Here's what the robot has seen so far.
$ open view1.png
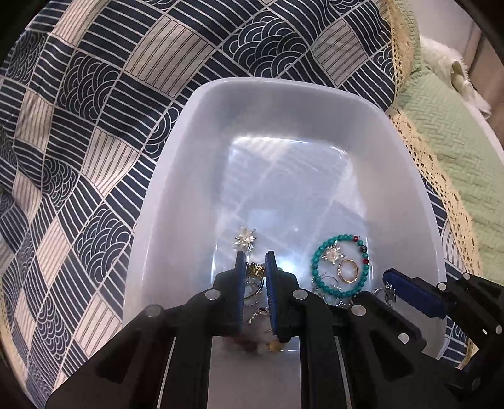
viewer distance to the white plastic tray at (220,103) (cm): 17.8
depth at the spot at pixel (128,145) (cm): 19.3
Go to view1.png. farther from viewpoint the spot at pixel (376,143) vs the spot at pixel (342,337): spot at pixel (376,143)
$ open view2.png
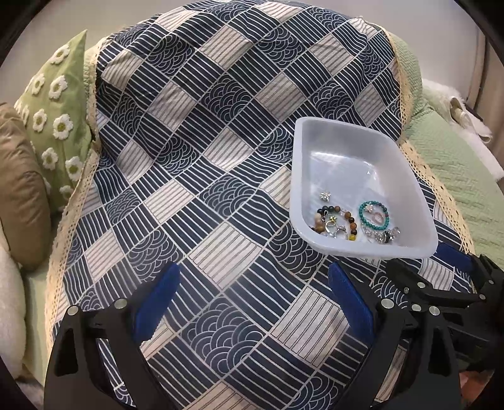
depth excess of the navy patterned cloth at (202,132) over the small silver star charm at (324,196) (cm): 5.3
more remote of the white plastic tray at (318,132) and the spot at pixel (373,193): white plastic tray at (318,132)
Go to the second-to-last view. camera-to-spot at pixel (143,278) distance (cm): 8.4
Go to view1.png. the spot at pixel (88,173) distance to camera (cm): 19.0
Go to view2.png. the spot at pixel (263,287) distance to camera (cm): 21.3
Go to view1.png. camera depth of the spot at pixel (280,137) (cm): 22.1
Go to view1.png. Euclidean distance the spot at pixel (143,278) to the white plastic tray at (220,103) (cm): 17.4
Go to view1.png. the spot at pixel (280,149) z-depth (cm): 21.4
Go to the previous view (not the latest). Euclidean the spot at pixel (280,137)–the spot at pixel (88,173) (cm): 26.0
